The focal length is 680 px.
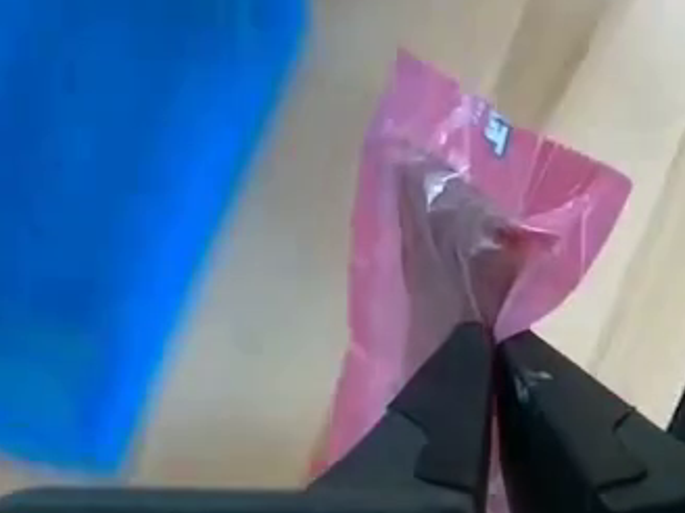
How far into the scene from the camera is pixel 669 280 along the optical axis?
0.274 m

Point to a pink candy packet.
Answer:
(452, 217)

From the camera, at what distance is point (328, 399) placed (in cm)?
26.9

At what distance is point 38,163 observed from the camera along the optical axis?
0.224m

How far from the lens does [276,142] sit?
0.806ft

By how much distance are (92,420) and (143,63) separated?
10.9cm

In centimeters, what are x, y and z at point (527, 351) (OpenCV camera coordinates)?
(2.5, 1.3, 9.0)

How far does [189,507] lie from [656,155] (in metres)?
0.268

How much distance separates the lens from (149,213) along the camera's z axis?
23.6 cm

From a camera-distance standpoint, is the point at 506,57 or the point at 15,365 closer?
the point at 15,365

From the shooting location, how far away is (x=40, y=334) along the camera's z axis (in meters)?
0.226

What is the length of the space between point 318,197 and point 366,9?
0.069 metres

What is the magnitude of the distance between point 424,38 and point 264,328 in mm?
123

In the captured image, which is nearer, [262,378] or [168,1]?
[168,1]

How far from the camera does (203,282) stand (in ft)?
0.831

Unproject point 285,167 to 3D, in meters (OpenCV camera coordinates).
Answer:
(-0.020, -0.032, 0.248)

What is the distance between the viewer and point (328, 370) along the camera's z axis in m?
0.267

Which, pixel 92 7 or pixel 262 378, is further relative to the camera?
pixel 262 378
